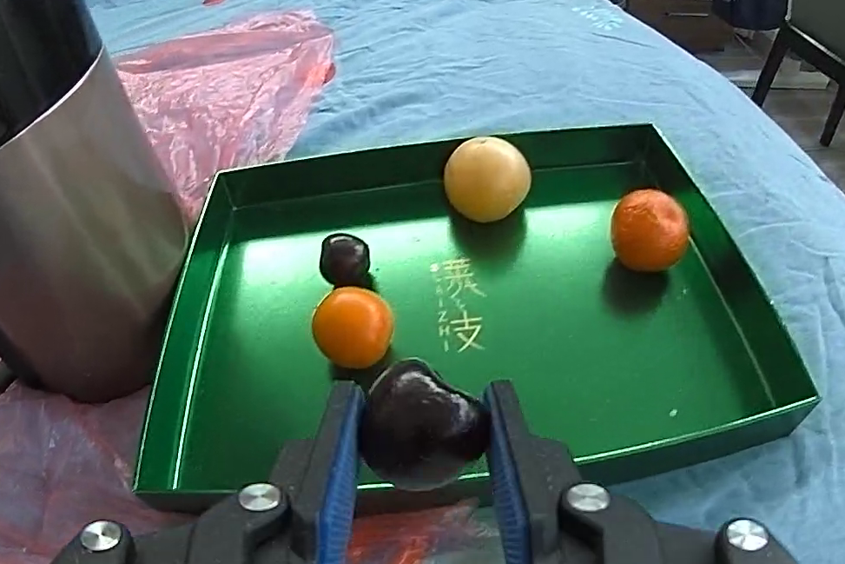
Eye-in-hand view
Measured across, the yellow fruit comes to 52mm.
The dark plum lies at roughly 283mm from the camera.
